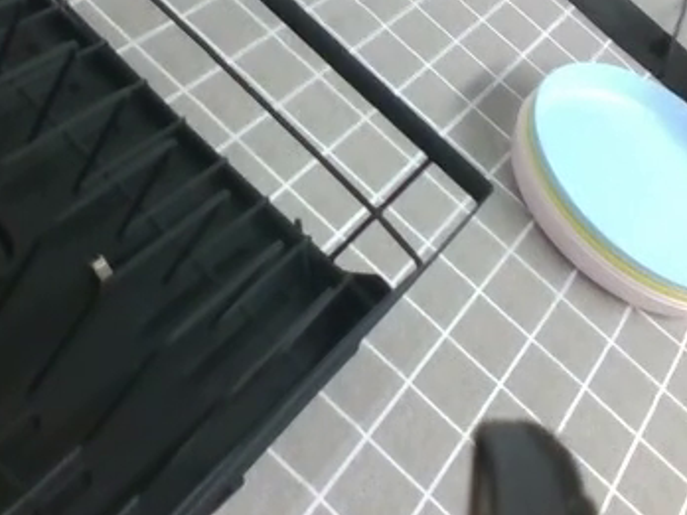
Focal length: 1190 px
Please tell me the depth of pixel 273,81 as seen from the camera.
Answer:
approx. 29.1 inches
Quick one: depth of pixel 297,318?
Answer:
approx. 23.8 inches
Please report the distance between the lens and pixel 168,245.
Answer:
approx. 23.3 inches
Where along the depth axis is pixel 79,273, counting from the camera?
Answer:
approx. 21.7 inches
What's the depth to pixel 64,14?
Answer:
approx. 25.7 inches
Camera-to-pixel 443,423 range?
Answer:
approx. 24.8 inches
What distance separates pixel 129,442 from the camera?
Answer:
approx. 20.1 inches
